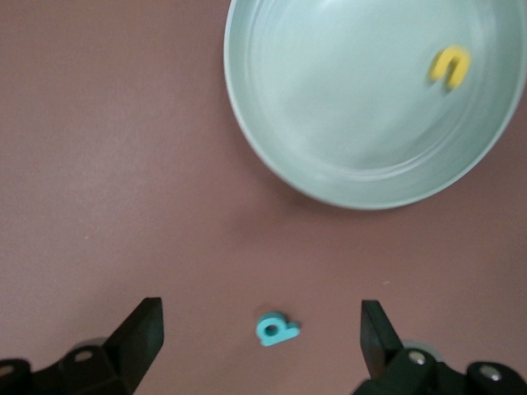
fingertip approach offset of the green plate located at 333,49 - 3.6 inches.
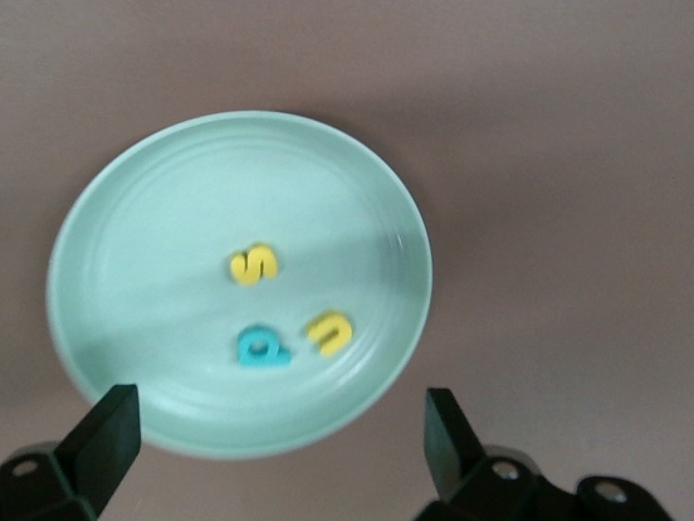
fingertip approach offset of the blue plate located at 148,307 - 4.1 inches.
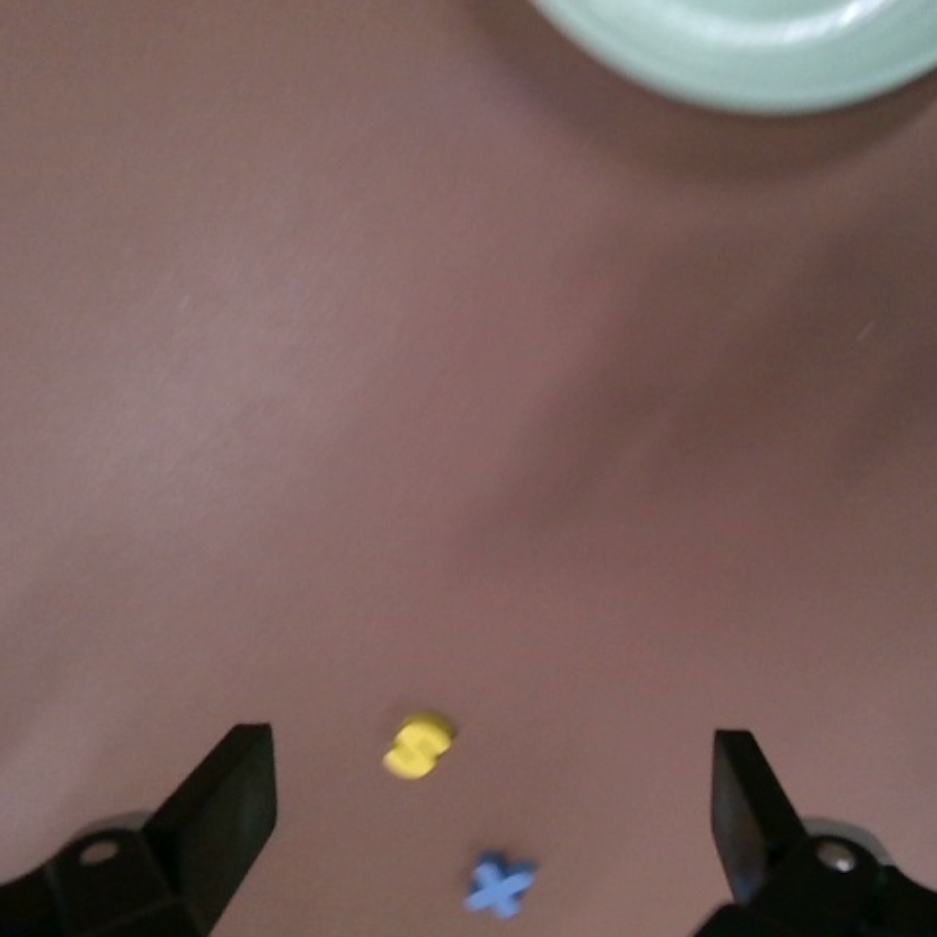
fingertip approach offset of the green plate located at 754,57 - 3.7 inches.
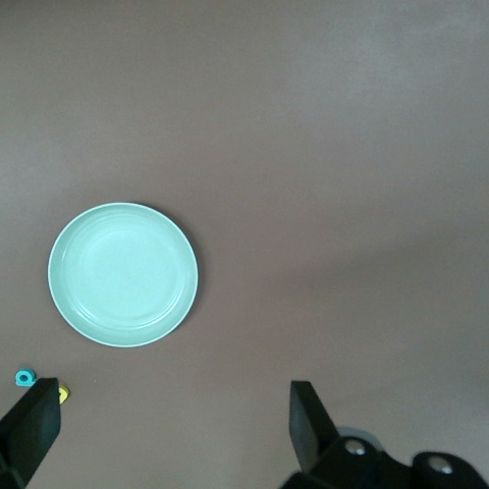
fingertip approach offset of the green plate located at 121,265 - 15.1 inches.
